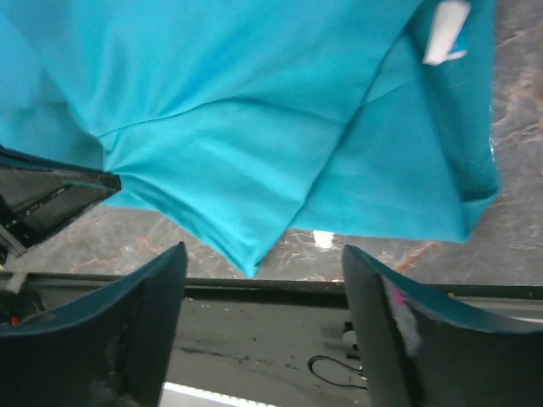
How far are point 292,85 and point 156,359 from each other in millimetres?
148

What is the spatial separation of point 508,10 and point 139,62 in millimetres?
200

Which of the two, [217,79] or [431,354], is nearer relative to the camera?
[431,354]

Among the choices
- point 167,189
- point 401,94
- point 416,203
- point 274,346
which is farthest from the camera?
point 274,346

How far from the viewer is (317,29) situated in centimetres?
17.2

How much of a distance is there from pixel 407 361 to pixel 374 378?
29 mm

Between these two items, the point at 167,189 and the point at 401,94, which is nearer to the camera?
the point at 401,94

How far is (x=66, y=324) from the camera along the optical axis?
0.214 ft

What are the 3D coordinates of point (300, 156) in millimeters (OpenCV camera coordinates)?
(17, -27, 195)

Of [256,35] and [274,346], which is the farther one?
[274,346]

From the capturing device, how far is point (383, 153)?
183 millimetres

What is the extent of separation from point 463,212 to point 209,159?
0.513ft

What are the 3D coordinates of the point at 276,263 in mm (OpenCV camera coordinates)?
(4, 46, 259)

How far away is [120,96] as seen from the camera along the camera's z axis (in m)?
0.227

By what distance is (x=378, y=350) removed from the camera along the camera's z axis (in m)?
0.097

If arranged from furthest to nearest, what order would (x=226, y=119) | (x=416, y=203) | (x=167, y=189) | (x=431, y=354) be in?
(x=167, y=189) > (x=226, y=119) > (x=416, y=203) > (x=431, y=354)

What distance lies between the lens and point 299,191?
203 mm

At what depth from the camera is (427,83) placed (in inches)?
6.61

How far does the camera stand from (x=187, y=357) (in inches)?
13.80

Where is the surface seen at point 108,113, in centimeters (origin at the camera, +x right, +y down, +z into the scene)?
(-11.5, -6.4, 23.6)

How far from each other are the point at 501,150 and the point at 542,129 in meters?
0.019

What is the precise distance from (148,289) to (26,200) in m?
0.191

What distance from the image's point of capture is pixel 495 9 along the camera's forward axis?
0.152 meters
